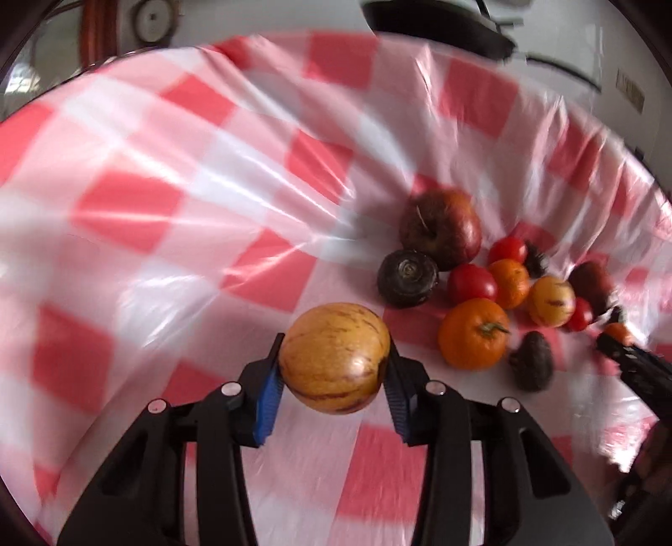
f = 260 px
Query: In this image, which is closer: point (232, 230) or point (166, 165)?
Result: point (166, 165)
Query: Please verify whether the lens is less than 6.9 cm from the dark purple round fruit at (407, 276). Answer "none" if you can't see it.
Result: nope
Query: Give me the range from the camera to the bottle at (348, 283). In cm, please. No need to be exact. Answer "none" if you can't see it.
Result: none
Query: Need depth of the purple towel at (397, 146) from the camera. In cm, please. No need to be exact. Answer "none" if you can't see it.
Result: none
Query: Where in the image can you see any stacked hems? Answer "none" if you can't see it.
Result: none
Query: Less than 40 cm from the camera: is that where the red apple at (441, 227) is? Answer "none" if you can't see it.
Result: yep
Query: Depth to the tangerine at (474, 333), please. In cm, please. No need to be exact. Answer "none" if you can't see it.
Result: about 12 cm
